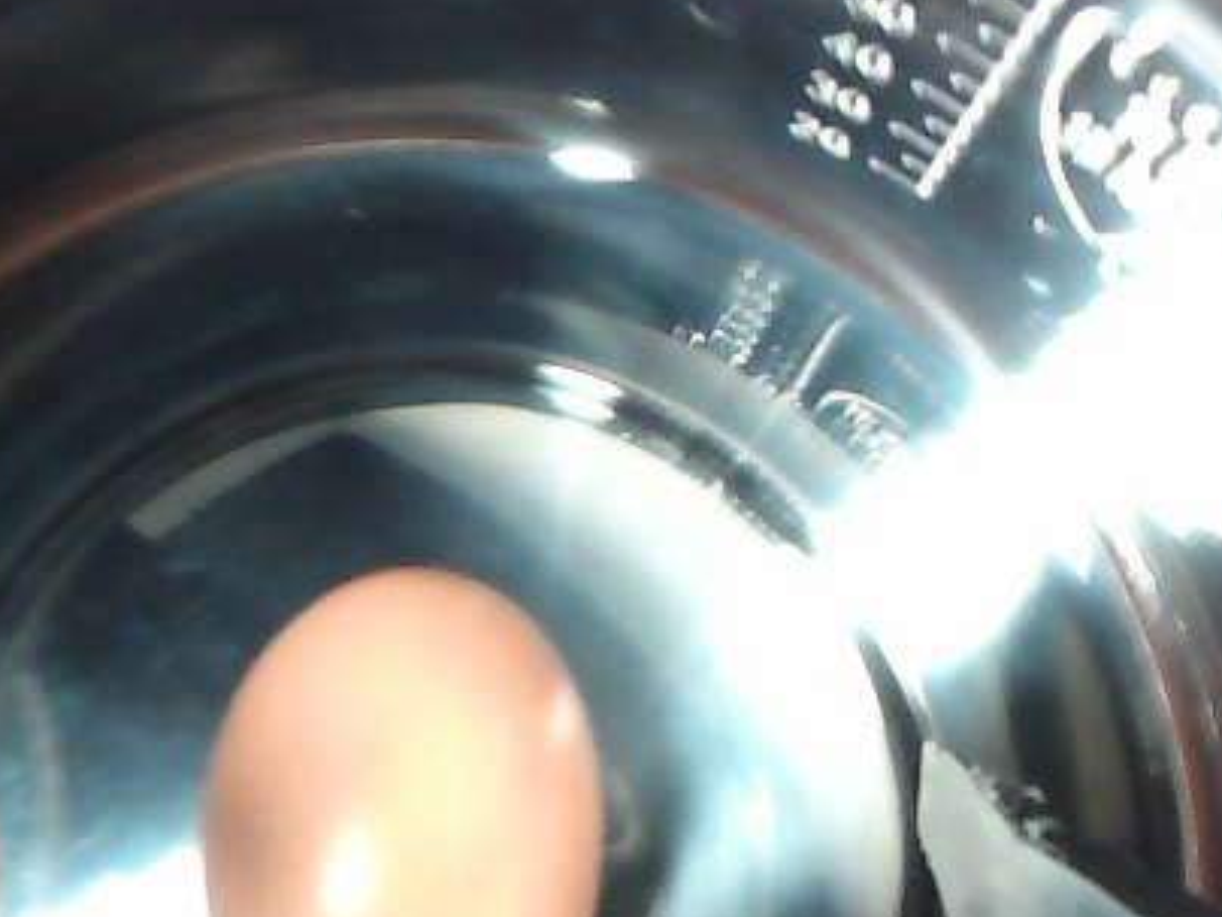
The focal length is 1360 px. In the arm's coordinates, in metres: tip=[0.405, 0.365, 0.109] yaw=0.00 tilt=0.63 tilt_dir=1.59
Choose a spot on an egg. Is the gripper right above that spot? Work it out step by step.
Egg: pixel (394, 854)
Spot straight below the gripper: (470, 807)
Offset right in the image ≈ -0.007 m
Offset up in the image ≈ -0.005 m
Image right, in the arm's axes = (cos(yaw), sin(yaw)) = (cos(0.00), sin(0.00)) = (1.000, 0.000)
Image up, in the arm's axes = (-sin(yaw), cos(yaw)) = (0.000, 1.000)
Move = offset right × image right + offset up × image up = -0.007 × (1.000, 0.000) + (-0.005) × (0.000, 1.000) = (-0.007, -0.005) m
Goal = tip + move = (0.405, 0.365) + (-0.007, -0.005) = (0.398, 0.360) m
Distance to move = √((-0.007)² + (-0.005)²) = 0.009 m
Lined up (within 0.02 m)? 0.009 < 0.02, so yes
